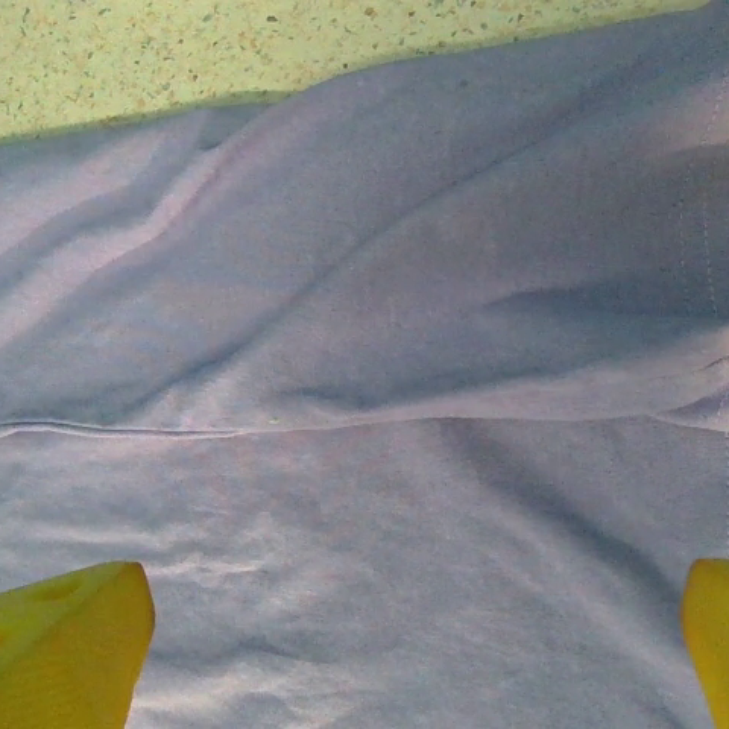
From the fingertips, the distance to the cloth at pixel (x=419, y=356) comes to 116 millimetres.
